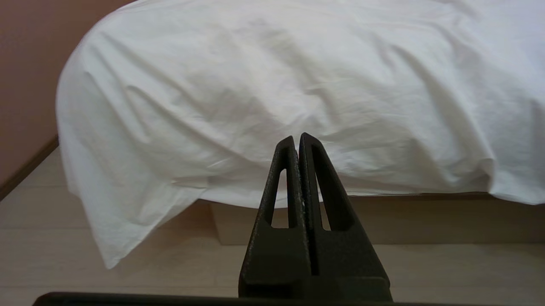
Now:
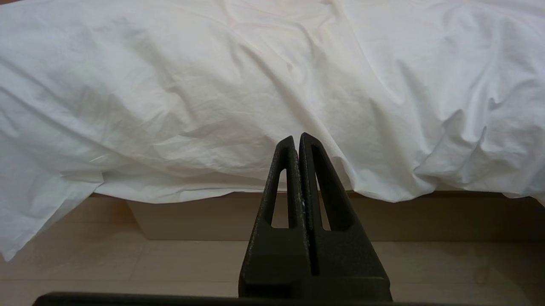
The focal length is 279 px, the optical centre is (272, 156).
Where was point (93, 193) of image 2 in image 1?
[198, 199]
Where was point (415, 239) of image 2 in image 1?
[500, 241]
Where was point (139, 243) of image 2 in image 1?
[215, 249]
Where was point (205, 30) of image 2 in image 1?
[346, 30]
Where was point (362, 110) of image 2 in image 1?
[519, 110]
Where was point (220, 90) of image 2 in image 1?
[370, 92]
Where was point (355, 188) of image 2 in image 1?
[491, 191]
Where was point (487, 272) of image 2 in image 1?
out of view
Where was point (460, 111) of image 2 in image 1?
out of view
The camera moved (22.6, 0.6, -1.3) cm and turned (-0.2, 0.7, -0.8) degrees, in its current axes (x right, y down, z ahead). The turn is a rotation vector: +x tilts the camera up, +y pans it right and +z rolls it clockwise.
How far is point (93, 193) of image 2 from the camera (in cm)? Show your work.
In image 1: (198, 199)
Lens distortion: small
With the camera's turn undone = (198, 199) rotated by (0.2, -0.7, 0.8) degrees = (194, 197)
Parallax in x = 194 - 93 = 101 px
Pixels from centre = 194 - 272 = -78 px
Depth = (focal length · move right - pixels from centre · move ahead) / parallax = (279 · 22.6 - (-78) · (-1.3)) / 101 = (6305.4 - 101.4) / 101 = 6204 / 101 = 61.4 cm
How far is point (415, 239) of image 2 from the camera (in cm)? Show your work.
In image 1: (500, 241)
Lens distortion: small
With the camera's turn undone = (500, 241) rotated by (0.2, -0.7, 0.8) degrees = (493, 242)
Parallax in x = 493 - 415 = 78 px
Pixels from centre = 493 - 272 = 221 px
Depth = (focal length · move right - pixels from centre · move ahead) / parallax = (279 · 22.6 - 221 · (-1.3)) / 78 = (6305.4 - (-287.3)) / 78 = 6592.7 / 78 = 84.5 cm
